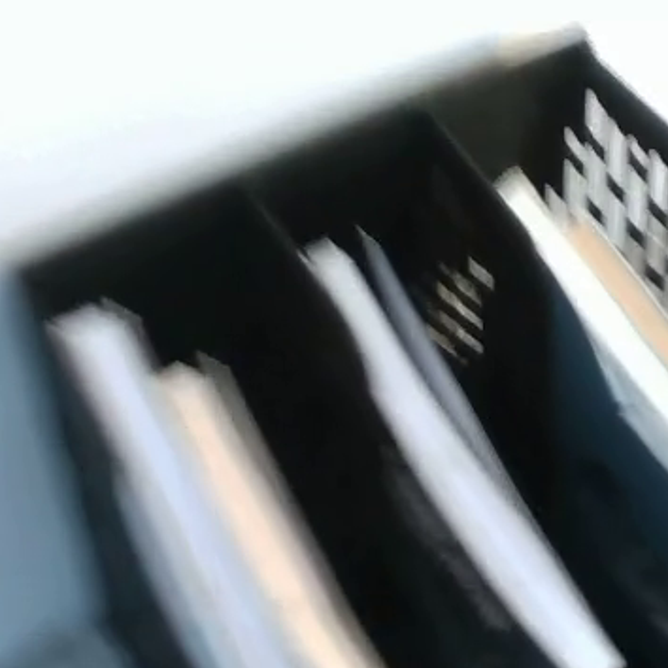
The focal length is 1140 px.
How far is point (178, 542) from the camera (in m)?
0.327
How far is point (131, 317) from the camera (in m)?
0.418
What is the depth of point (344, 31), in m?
0.418
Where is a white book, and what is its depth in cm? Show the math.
Position in the image: (504, 544)
Edges: (423, 488), (473, 454)
Span in pixels = √((473 - 423)² + (488 - 454)²) = 60 px
True span ≈ 1.9 cm
Distance from the camera = focal length × true span / span in pixels = 1140 × 1.9 / 60 = 36.1 cm
